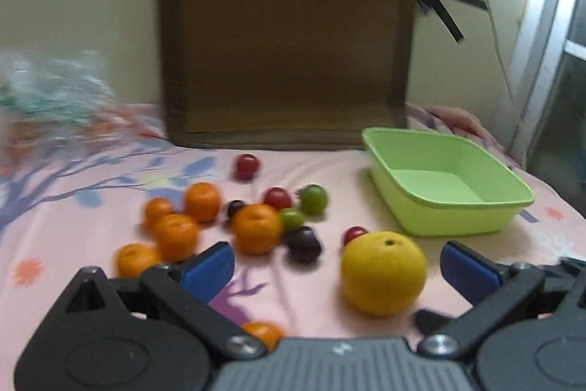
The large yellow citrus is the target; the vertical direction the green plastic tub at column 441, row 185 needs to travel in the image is down.
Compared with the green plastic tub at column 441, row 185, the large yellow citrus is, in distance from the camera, closer.
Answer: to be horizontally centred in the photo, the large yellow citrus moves left.
